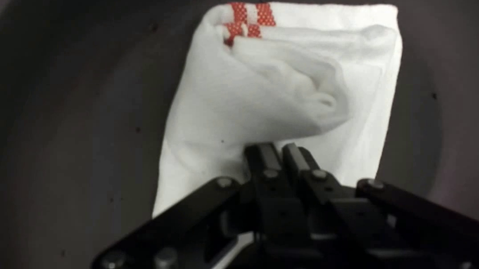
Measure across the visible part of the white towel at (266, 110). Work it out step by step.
Real size ≈ 11.7 cm
Edge pixels: (170, 108), (390, 113)
Size in the image = sqrt((390 - 170)^2 + (113 - 108)^2) = 220 px
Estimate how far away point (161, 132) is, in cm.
17.7
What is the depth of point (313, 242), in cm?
8.7
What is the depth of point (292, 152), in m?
0.153
